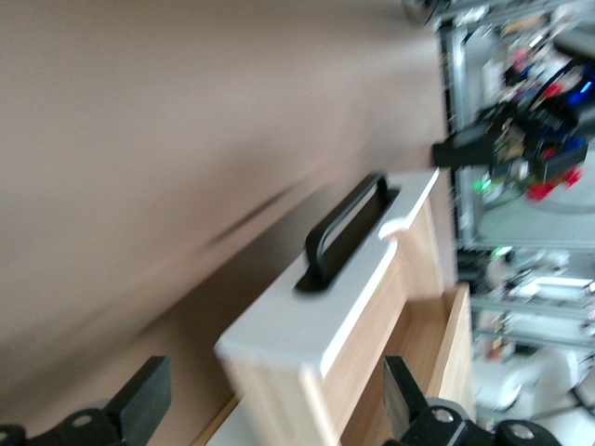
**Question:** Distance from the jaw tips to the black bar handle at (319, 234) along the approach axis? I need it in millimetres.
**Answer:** About 115 millimetres, forward only.

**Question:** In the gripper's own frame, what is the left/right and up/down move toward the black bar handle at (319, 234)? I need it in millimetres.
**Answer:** Needs 24 millimetres right and 47 millimetres up to point at the black bar handle at (319, 234).

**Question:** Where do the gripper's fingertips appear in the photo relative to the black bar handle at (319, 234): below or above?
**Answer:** In the photo, the gripper's fingertips are below the black bar handle at (319, 234).

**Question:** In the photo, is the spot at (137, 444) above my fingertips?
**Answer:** No.

